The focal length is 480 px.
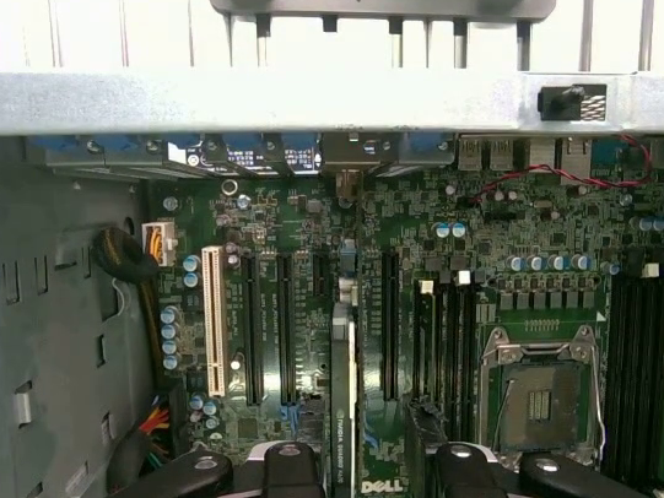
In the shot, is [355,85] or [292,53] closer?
[355,85]

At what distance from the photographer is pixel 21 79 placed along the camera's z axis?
0.412 ft

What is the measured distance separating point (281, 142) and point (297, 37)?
0.153 meters

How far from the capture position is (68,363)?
0.197m

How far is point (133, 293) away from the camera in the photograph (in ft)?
0.882

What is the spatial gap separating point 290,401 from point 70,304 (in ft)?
0.461

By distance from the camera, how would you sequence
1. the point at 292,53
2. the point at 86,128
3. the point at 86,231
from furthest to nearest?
the point at 292,53, the point at 86,231, the point at 86,128

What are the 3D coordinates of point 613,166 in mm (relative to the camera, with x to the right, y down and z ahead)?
(169, -50, 286)

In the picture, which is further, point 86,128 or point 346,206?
point 346,206

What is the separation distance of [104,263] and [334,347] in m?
0.109

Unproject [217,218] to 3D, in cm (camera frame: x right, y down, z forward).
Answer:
(-6.4, -1.7, 27.4)

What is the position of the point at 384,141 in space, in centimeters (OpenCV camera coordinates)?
(1.9, -3.8, 17.1)

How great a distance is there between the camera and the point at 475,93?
13.1cm

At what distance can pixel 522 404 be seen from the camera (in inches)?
11.68

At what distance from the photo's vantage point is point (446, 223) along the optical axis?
0.915 feet

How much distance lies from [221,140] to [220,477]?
0.113m

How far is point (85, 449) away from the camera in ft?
0.686

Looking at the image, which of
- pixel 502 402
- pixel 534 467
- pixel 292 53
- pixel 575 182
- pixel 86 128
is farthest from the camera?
pixel 292 53

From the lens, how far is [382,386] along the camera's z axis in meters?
0.292

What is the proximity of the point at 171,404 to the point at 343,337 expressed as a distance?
0.390 ft

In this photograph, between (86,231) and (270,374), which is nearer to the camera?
(86,231)

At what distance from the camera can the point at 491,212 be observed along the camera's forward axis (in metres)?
0.283

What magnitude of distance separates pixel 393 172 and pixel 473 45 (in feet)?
0.409
